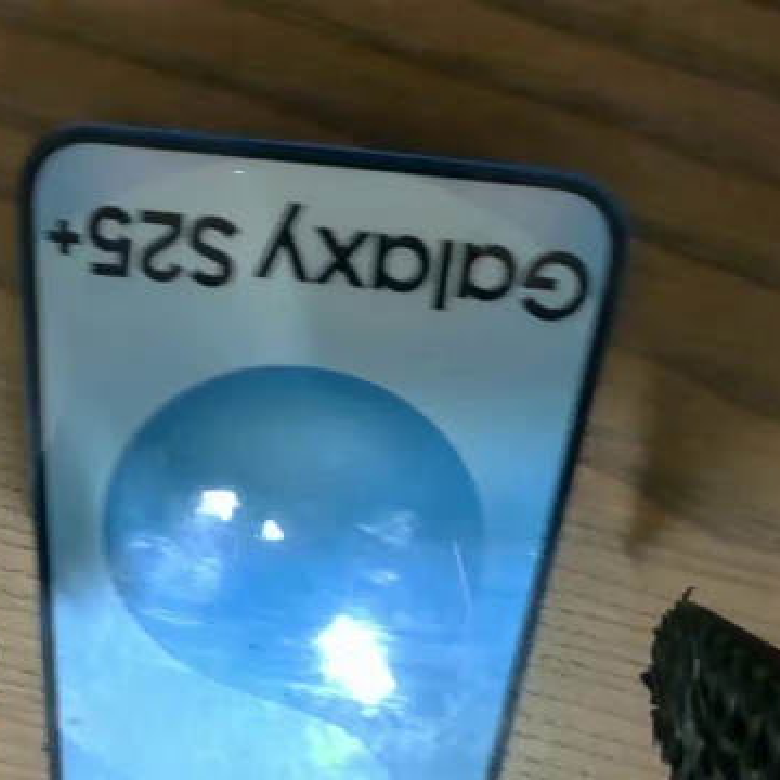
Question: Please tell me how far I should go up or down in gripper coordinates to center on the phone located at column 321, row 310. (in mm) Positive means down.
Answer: -42

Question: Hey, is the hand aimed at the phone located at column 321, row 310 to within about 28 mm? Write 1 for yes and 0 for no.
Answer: 0

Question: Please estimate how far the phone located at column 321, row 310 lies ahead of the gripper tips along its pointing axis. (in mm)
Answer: 14

